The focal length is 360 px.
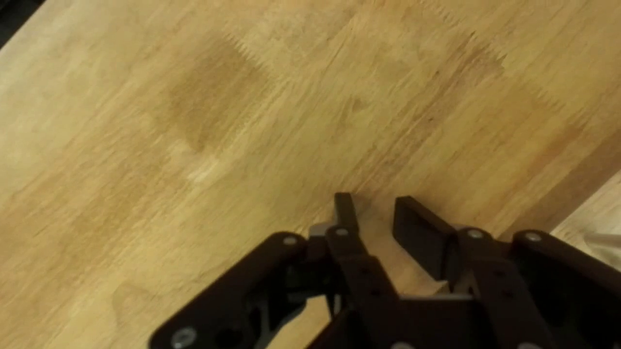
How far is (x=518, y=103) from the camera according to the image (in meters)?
0.173

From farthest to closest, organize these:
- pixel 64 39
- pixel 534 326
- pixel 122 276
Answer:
pixel 64 39, pixel 122 276, pixel 534 326

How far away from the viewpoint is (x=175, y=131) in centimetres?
19.2

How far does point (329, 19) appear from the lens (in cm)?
18.9

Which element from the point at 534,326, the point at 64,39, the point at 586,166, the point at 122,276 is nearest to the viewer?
the point at 534,326

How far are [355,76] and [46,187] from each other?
0.588ft

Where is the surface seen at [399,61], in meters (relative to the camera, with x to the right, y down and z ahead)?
(0.045, -0.059, 0.182)

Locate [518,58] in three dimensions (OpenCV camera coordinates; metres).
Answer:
(0.101, -0.058, 0.175)

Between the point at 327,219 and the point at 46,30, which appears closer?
the point at 327,219

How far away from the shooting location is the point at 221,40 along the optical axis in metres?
0.195

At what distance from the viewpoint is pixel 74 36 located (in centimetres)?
20.6

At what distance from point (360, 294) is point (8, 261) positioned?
0.683 feet

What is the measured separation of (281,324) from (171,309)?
0.093 metres

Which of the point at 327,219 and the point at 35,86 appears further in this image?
the point at 35,86

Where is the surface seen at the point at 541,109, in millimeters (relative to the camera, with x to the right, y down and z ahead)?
(110, -32, 171)

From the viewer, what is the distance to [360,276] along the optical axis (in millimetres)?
95

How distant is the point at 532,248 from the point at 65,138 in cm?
22.9

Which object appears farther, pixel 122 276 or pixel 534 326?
pixel 122 276

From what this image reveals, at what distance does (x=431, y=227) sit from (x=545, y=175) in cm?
7.5

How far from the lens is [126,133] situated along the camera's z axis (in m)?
0.195

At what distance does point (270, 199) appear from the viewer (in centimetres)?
18.1

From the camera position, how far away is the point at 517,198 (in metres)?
0.168

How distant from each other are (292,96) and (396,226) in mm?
84
